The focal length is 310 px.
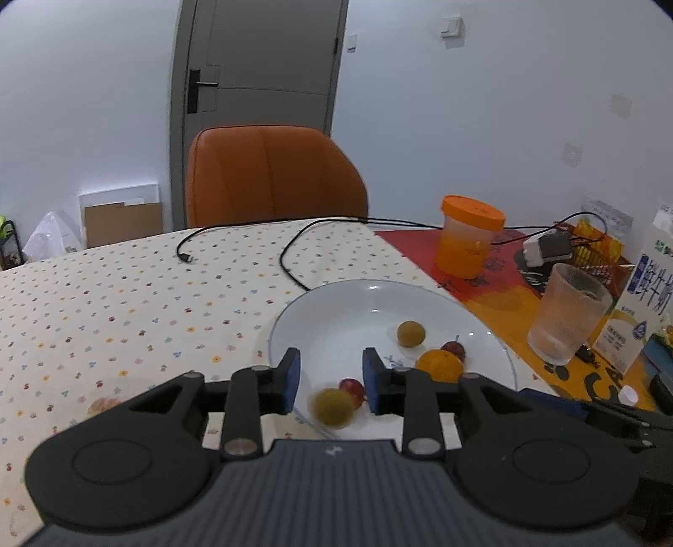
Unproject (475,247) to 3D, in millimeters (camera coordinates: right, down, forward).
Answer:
(206, -51, 421)

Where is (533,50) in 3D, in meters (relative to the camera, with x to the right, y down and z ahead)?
(0.551, -0.640, 0.552)

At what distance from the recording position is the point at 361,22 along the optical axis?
117.1 centimetres

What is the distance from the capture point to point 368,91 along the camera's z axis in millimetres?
1262

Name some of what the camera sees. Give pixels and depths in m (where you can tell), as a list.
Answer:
- orange-lidded jar (470, 236): 0.414 m
- black cable (282, 260)
- dotted tablecloth (105, 295): 0.301 m
- blurred greenish-brown fruit (335, 407)
- white plate (328, 312): 0.295 m
- orange chair (274, 177): 0.676 m

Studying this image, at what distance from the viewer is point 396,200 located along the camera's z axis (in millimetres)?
1255

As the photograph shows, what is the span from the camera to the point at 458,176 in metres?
0.940

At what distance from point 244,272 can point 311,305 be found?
0.447 ft

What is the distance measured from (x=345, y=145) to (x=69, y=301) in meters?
1.491

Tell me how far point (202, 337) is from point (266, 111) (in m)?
1.495

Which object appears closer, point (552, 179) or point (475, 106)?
point (552, 179)

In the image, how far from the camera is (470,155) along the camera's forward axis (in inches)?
34.40

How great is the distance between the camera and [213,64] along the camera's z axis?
116.9 cm

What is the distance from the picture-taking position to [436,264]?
479 mm

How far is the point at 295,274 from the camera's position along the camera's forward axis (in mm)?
387

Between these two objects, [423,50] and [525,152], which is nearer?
[525,152]

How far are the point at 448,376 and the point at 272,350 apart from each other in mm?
137
